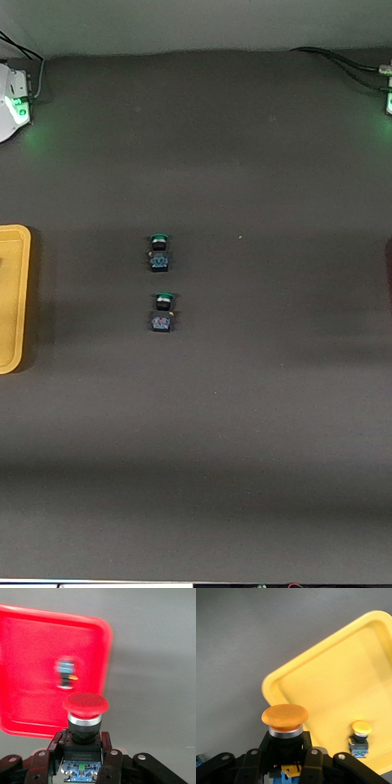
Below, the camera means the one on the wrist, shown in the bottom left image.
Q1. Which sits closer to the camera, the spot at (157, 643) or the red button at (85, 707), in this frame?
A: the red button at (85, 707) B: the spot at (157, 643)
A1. A

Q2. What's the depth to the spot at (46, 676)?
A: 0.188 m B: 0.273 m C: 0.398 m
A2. C

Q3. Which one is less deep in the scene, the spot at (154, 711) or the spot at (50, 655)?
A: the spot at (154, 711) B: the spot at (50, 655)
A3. B

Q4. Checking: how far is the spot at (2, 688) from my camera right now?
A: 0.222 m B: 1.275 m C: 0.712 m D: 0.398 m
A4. D

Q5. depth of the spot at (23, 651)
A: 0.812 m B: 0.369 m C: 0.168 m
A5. B

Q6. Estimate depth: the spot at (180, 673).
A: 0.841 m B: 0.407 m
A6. B

